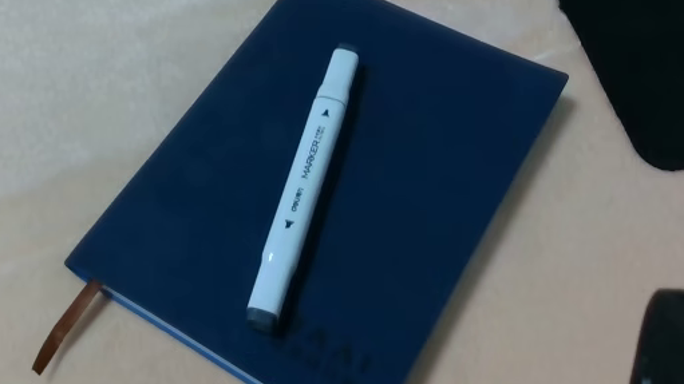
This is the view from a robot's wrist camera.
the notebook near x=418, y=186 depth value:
14.8 in
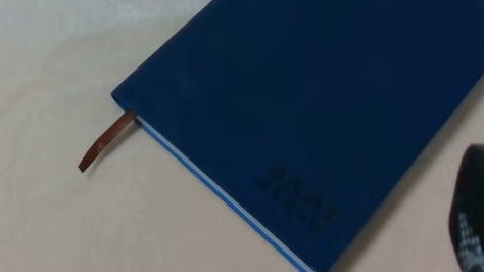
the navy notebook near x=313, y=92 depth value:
14.2 in
